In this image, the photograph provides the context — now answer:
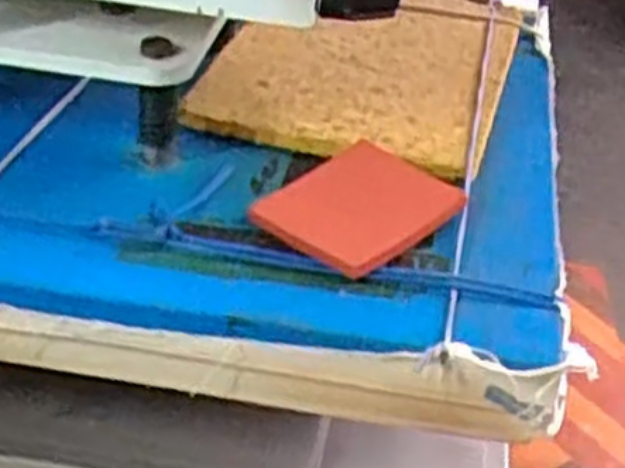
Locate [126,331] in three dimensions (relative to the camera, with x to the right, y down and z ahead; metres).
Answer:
(-0.088, 0.046, 0.490)

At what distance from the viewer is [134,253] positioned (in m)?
0.511

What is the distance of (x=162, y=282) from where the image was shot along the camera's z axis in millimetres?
499

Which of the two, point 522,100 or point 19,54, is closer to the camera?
point 19,54

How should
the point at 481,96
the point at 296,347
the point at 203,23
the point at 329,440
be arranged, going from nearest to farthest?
the point at 296,347 → the point at 203,23 → the point at 329,440 → the point at 481,96

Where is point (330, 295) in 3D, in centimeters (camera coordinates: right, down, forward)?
(0.9, 3.0, 49.8)

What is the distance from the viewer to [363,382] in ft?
1.588

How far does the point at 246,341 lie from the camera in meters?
0.485

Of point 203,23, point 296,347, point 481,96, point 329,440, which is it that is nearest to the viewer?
point 296,347

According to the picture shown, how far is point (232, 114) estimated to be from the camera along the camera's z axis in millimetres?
619

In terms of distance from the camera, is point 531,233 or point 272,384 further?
point 531,233

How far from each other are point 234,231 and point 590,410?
1.559 m

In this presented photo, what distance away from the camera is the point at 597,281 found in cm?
239.7

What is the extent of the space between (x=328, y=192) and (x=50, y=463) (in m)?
0.219

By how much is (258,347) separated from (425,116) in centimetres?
21.6

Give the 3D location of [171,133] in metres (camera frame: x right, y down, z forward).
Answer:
(-0.082, -0.059, 0.600)

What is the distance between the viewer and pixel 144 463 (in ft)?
1.894

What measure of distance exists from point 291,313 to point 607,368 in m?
1.798

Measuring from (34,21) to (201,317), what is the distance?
0.197 meters

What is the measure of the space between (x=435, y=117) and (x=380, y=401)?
21.3 centimetres

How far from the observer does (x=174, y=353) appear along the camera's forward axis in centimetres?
49.5

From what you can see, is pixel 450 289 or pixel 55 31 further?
pixel 55 31

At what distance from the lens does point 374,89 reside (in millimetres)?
662
